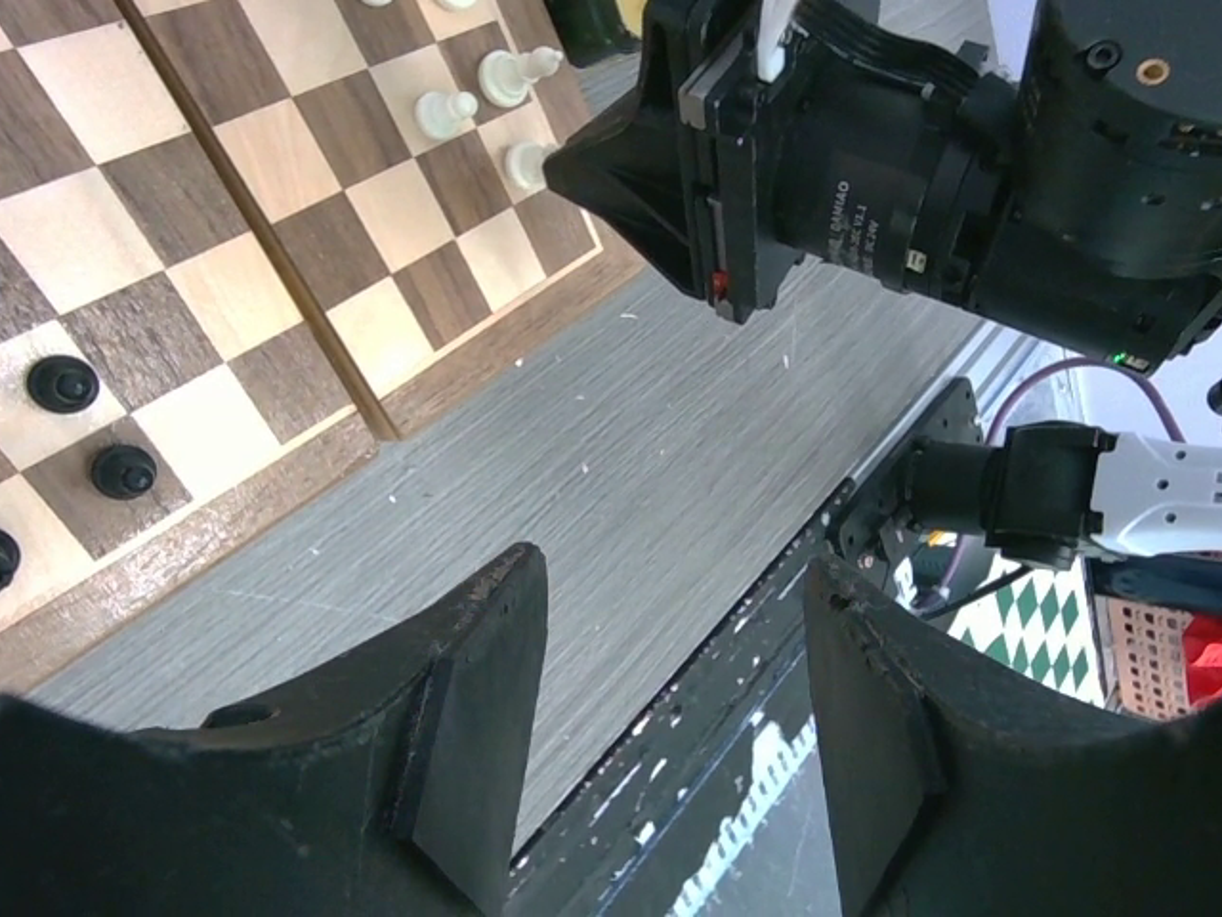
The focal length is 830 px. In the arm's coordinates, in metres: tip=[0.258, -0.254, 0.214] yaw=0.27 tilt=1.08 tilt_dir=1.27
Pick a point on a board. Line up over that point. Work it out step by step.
Board: at (63, 190)
Spot straight below the gripper: (307, 504)
Gap right in the picture ≈ -0.064 m
Gap up in the picture ≈ 0.089 m
Picture right, in the arm's axes = (cos(yaw), sin(yaw)) = (cos(0.27), sin(0.27)) = (0.964, 0.267)
Picture up, in the arm's axes = (-sin(yaw), cos(yaw)) = (-0.267, 0.964)
Move = gap right × picture right + gap up × picture up = -0.064 × (0.964, 0.267) + 0.089 × (-0.267, 0.964) = (-0.085, 0.069) m
New position = tip + move = (0.258, -0.254) + (-0.085, 0.069) = (0.173, -0.185) m
Length of the move = √((-0.085)² + 0.069²) = 0.109 m
Lined up to begin with (within 0.02 m)? 0.109 ≥ 0.02, so no
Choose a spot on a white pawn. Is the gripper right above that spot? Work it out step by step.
White pawn: at (508, 71)
Spot straight below the gripper: (307, 504)
Gap right in the picture ≈ 0.070 m
Gap up in the picture ≈ 0.158 m
Picture right, in the arm's axes = (cos(yaw), sin(yaw)) = (cos(0.27), sin(0.27)) = (0.964, 0.267)
Picture up, in the arm's axes = (-sin(yaw), cos(yaw)) = (-0.267, 0.964)
Move = gap right × picture right + gap up × picture up = 0.070 × (0.964, 0.267) + 0.158 × (-0.267, 0.964) = (0.025, 0.171) m
New position = tip + move = (0.258, -0.254) + (0.025, 0.171) = (0.283, -0.083) m
Length of the move = √(0.025² + 0.171²) = 0.173 m
Lined up (within 0.02 m)? 0.173 ≥ 0.02, so no
